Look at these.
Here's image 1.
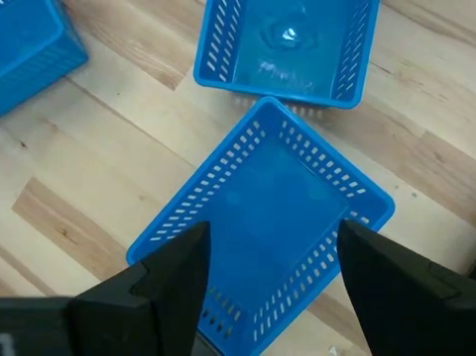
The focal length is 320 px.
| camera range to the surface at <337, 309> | 25.9 cm. |
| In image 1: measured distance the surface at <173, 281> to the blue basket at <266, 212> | 20.6 cm. |
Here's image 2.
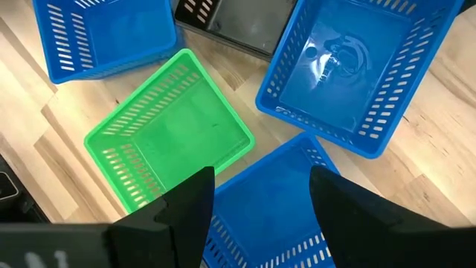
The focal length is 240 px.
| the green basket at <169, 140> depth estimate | 29.8 cm. |
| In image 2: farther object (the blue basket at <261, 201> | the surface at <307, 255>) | The blue basket at <261, 201>. |
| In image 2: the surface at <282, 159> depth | 26.8 cm. |
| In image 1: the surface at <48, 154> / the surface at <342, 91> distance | 26.7 cm. |
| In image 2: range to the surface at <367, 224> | 6.4 cm. |
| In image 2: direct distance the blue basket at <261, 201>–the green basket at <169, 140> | 13.2 cm. |
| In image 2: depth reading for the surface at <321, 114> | 25.7 cm. |
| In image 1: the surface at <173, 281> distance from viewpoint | 6.8 cm. |
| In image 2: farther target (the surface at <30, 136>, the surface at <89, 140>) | The surface at <30, 136>. |
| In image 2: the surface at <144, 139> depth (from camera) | 30.5 cm. |
